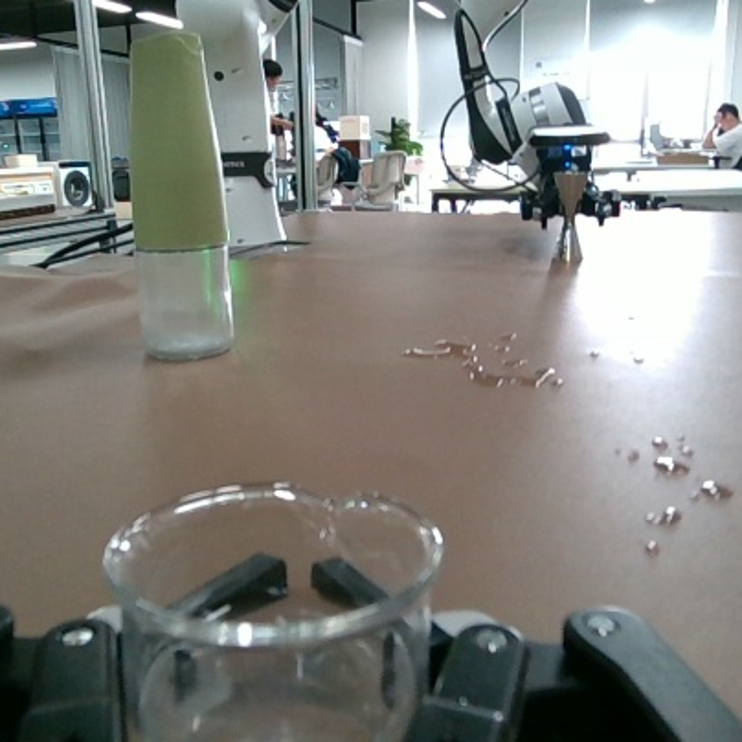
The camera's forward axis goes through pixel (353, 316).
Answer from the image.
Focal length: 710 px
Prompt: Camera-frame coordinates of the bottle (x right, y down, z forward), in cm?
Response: (-12.8, -10.9, 50.9)

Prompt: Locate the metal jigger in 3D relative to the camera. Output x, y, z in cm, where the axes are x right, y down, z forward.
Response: (29.5, -18.5, 95.9)

